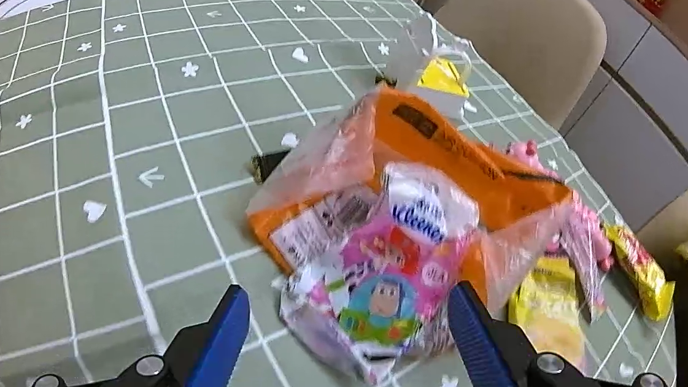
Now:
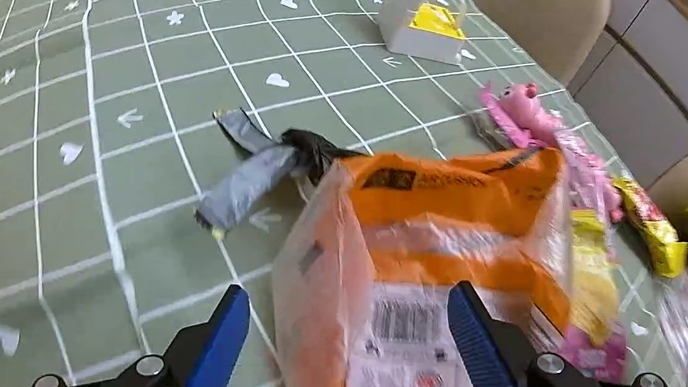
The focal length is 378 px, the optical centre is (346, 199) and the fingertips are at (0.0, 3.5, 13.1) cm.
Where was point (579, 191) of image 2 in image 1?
[571, 243]
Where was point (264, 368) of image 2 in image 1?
out of view
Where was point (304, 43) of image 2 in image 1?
[316, 100]
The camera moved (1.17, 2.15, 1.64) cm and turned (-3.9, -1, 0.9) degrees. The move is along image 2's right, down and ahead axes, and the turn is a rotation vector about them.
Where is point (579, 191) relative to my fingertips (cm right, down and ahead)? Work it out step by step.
In image 1: (571, 243)
Lens distortion: too large to triangulate
Estimated depth ≈ 23.5 cm
Right of the camera ≈ 16.8 cm
Down from the camera ≈ -0.6 cm
Offset = (right, down, depth) - fingertips = (16.8, -0.6, 23.5) - (0.0, 3.5, 13.1) = (16.8, -4.1, 10.4) cm
If I closed now, would that point be between the fingertips? no
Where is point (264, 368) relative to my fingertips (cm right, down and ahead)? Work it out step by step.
In image 1: out of view, so can't triangulate
Estimated depth ≈ 14.3 cm
Right of the camera ≈ -3.4 cm
Down from the camera ≈ 7.0 cm
Offset = (right, down, depth) - fingertips = (-3.4, 7.0, 14.3) - (0.0, 3.5, 13.1) = (-3.4, 3.5, 1.2) cm
If I closed now, would that point be between the fingertips? no
